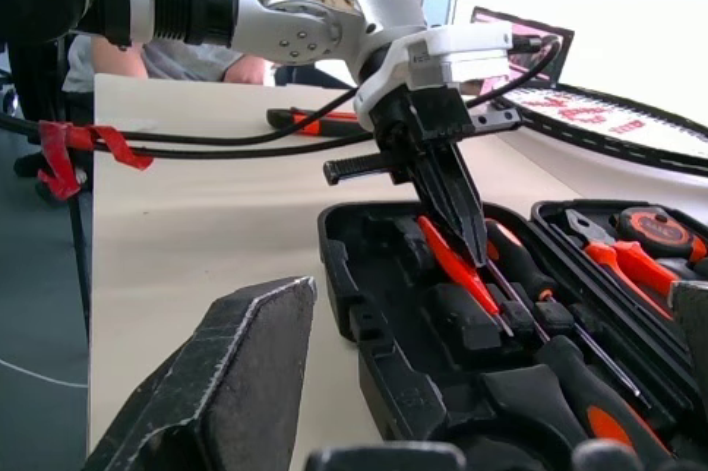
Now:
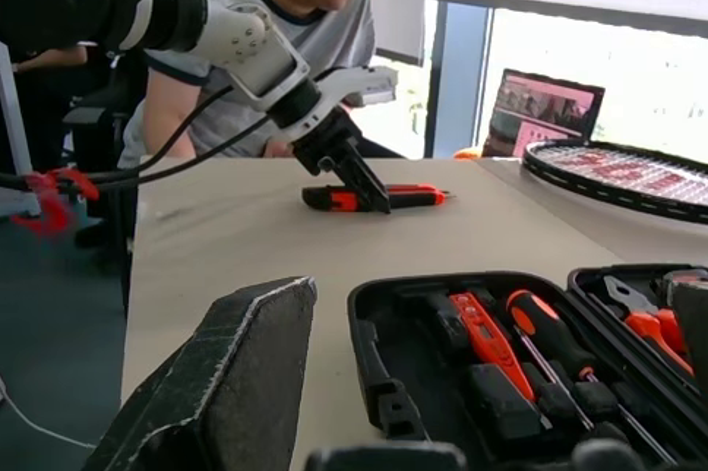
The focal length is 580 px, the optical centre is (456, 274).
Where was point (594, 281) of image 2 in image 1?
[556, 213]
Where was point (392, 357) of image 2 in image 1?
[361, 274]
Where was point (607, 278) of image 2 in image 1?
[569, 211]
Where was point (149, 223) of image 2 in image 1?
hidden
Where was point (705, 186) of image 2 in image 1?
[667, 133]
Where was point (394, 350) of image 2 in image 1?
[362, 268]
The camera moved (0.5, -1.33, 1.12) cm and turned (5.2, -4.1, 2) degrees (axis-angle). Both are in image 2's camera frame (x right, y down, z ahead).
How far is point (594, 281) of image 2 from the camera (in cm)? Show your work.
Same point in image 1: (556, 213)
Lens distortion: small
With the camera's turn undone = (556, 213) rotated by (-5.2, 4.1, -2) degrees = (597, 261)
Disparity in y = 261 - 281 = -20 px
Pixels from centre = 261 - 274 = -13 px
Depth = (focal length * move down - pixels from centre * move ahead) / disparity = (580 * (-1.33) - (-13) * 1.12) / (-20) = (-771.4 - (-14.56)) / (-20) = -756.84 / (-20) = 37.8 cm
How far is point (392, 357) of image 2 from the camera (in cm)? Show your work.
Same point in image 1: (361, 274)
Lens distortion: small
With the camera's turn undone = (361, 274) rotated by (-5.2, 4.1, -2) degrees = (404, 329)
Disparity in y = 329 - 357 = -28 px
Pixels from centre = 329 - 274 = 55 px
Depth = (focal length * move down - pixels from centre * move ahead) / disparity = (580 * (-1.33) - 55 * 1.12) / (-28) = (-771.4 - 61.6) / (-28) = -833 / (-28) = 29.8 cm
